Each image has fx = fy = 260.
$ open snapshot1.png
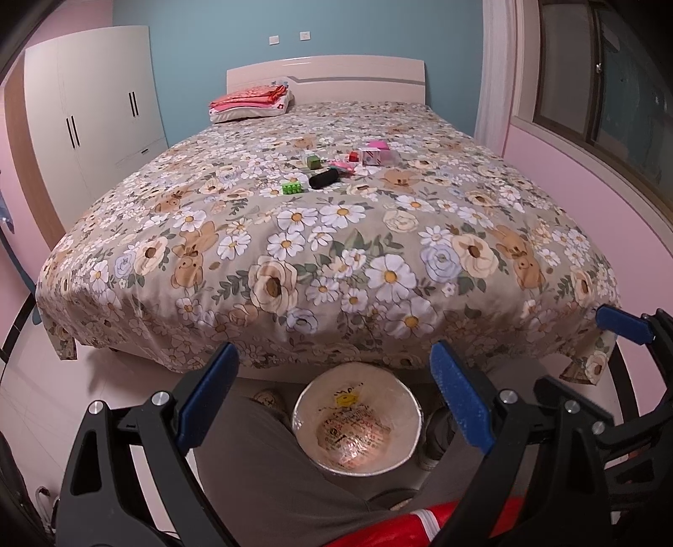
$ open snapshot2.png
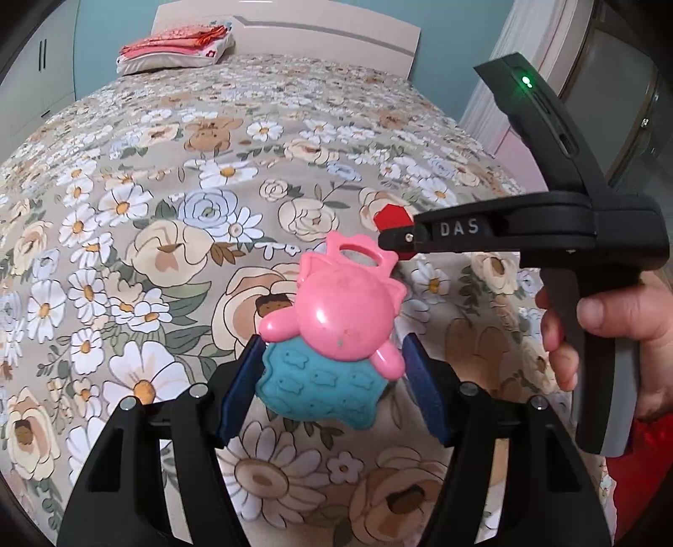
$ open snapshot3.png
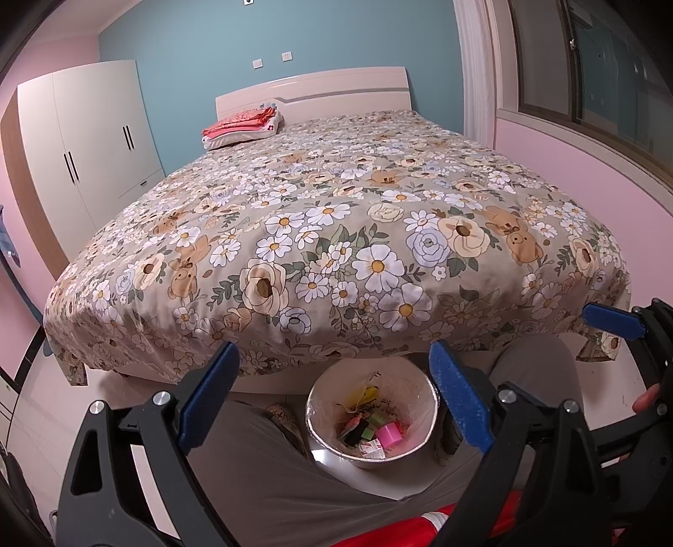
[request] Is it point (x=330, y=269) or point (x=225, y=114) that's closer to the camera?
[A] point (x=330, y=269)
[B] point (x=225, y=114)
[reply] A
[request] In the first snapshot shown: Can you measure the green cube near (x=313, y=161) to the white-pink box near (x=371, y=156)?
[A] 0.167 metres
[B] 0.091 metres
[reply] A
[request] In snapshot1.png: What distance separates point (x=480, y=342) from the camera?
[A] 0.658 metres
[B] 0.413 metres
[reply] B
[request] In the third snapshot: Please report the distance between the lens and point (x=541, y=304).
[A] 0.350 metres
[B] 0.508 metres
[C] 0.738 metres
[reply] A
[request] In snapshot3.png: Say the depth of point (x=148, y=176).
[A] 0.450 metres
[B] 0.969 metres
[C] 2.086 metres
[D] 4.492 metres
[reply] C
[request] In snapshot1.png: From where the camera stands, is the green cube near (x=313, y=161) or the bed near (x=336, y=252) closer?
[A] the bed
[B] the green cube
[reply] A
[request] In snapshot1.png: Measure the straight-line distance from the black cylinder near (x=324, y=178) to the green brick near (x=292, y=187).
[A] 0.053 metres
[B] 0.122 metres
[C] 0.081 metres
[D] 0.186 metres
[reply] C
